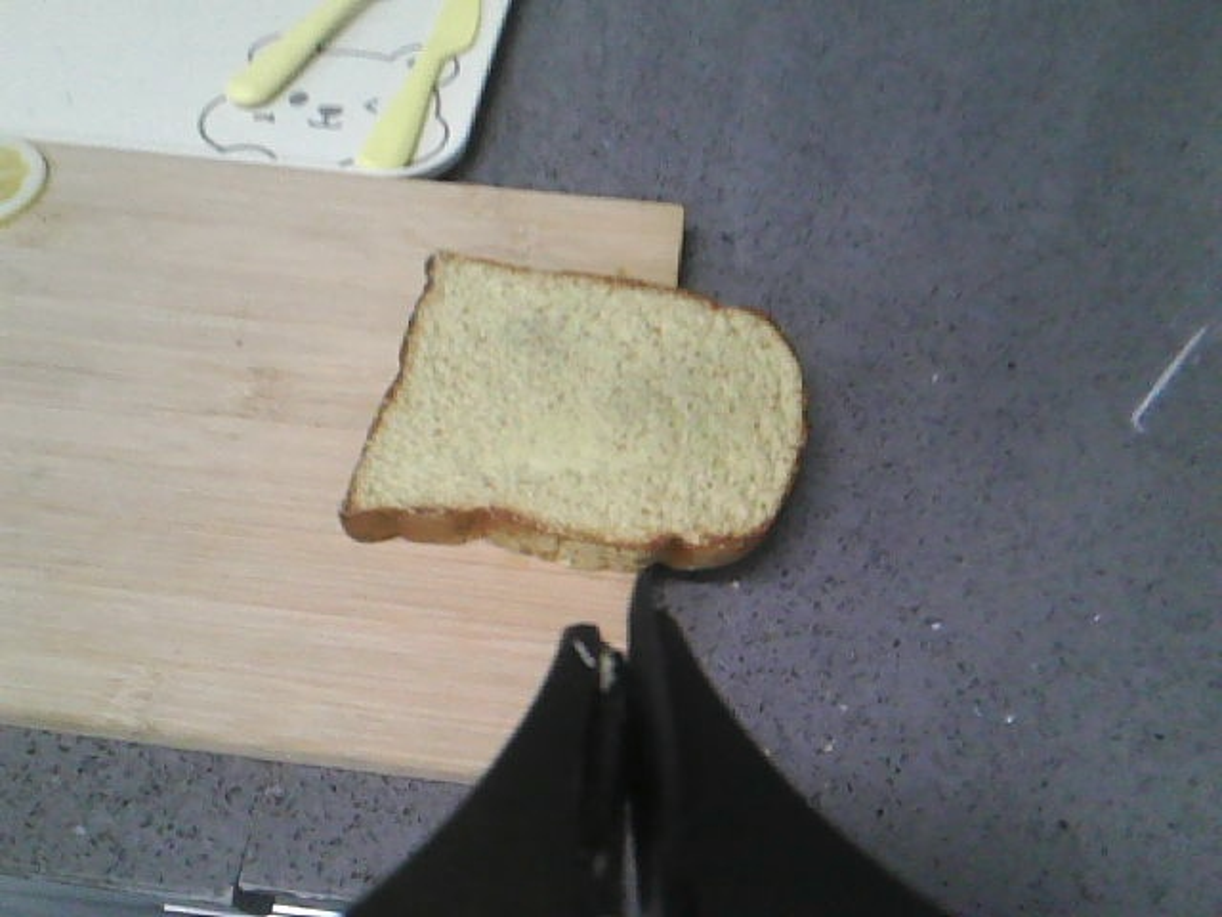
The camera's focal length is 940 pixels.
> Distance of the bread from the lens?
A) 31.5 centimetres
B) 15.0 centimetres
A) 31.5 centimetres
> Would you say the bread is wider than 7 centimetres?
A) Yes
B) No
A) Yes
